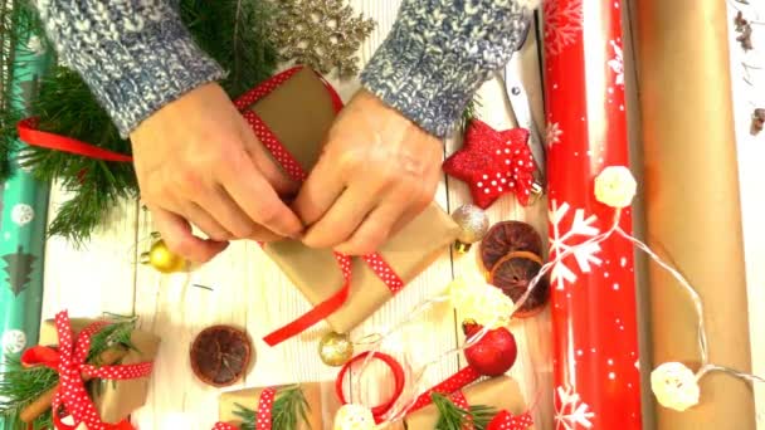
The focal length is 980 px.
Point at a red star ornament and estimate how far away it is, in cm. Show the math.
Position in the image: (493, 164)
Opposite edges: (461, 148), (532, 181)
Size in pixels = sqrt((532 - 461)^2 + (181 - 148)^2) = 78 px
Real size ≈ 7.1 cm
Depth = focal length * real size / size in pixels = 980 * 7.1 / 78 = 89.2 cm
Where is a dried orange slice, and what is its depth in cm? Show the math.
Position in the image: (520, 281)
Opposite edges: (506, 255), (539, 311)
Size in pixels = sqrt((539 - 506)^2 + (311 - 255)^2) = 65 px
Real size ≈ 5.8 cm
Depth = focal length * real size / size in pixels = 980 * 5.8 / 65 = 87.4 cm
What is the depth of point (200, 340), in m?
0.87
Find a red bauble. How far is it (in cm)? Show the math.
Position in the image: (491, 351)
Opposite edges: (466, 335), (515, 361)
Size in pixels = sqrt((515 - 466)^2 + (361 - 335)^2) = 55 px
Real size ≈ 4.9 cm
Depth = focal length * real size / size in pixels = 980 * 4.9 / 55 = 87.3 cm
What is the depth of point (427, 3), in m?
0.68
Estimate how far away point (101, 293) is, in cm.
88.1
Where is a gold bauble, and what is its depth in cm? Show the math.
Position in the image: (469, 225)
Opposite edges: (466, 252), (473, 205)
Size in pixels = sqrt((473 - 466)^2 + (252 - 205)^2) = 48 px
Real size ≈ 4.2 cm
Depth = focal length * real size / size in pixels = 980 * 4.2 / 48 = 85.8 cm
